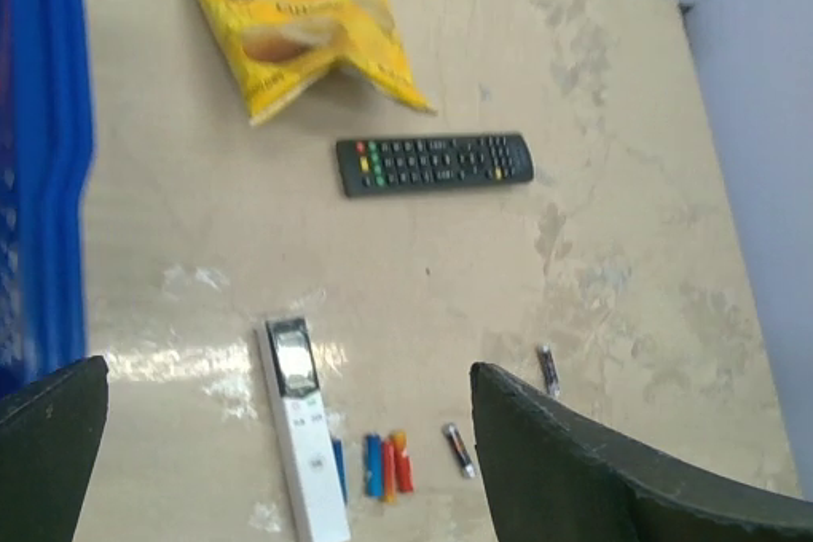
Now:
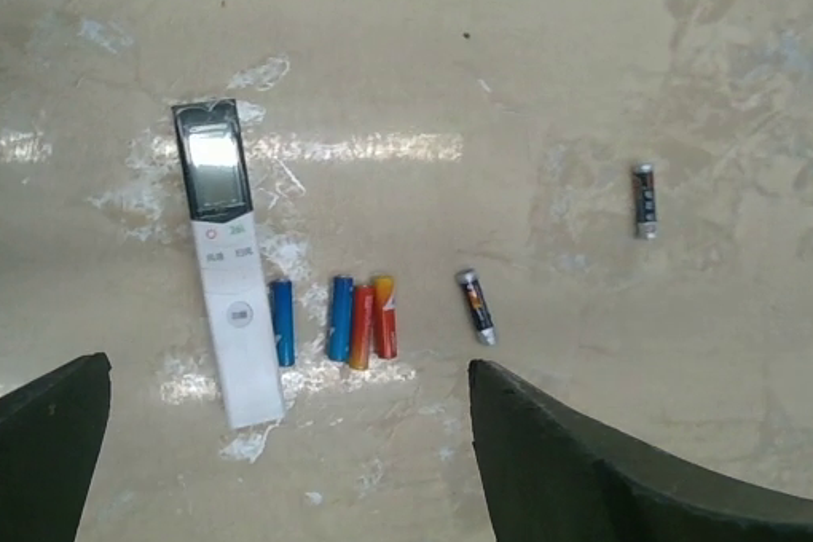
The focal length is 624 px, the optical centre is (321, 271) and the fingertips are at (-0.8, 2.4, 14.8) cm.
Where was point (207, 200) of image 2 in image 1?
[291, 382]
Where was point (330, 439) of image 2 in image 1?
out of view
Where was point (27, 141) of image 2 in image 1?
[162, 350]
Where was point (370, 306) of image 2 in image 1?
[393, 454]
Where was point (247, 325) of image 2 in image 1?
[323, 471]
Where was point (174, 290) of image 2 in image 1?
[261, 452]
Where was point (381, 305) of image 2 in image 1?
[400, 453]
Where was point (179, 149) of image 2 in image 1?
[271, 348]
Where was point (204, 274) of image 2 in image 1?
[293, 436]
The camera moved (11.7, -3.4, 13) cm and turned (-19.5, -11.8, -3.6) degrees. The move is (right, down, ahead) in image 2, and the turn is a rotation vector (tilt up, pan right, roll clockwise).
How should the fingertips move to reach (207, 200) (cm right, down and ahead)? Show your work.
Match in image 1: (291, 382)
Lens distortion: small
Corrected for the turn = (291, 382) rotated by (19.5, 11.8, 3.6) degrees = (421, 169)
Parallax in x = 421 - 207 = 214 px
Pixels from centre = 421 - 321 = 100 px
Depth = (focal length * move right - pixels from centre * move ahead) / parallax = (624 * 11.7 - 100 * 13) / 214 = (7300.8 - 1300) / 214 = 6000.8 / 214 = 28.0 cm
Right of the camera = (x - centre x) * depth / focal length = (207 - 321) * 28.0 / 624 = -5.1 cm
Down from the camera = (y - centre y) * depth / focal length = (200 - 271) * 28.0 / 624 = -3.2 cm
From the fingertips = (right, down, depth) - fingertips = (-5.1, -3.2, 28.0) - (-0.8, 2.4, 14.8) = (-4.3, -5.6, 13.2) cm
Would closing now pinch that exact spot? no
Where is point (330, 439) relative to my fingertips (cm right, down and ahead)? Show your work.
Match in image 1: out of view, so can't triangulate
Depth by eye ~ 33.0 cm
Right of the camera = (x - centre x) * depth / focal length = (330 - 321) * 33.0 / 624 = 0.5 cm
Down from the camera = (y - centre y) * depth / focal length = (439 - 271) * 33.0 / 624 = 8.9 cm
From the fingertips = (right, down, depth) - fingertips = (0.5, 8.9, 33.0) - (-0.8, 2.4, 14.8) = (1.3, 6.5, 18.2) cm
Would closing now pinch that exact spot? no
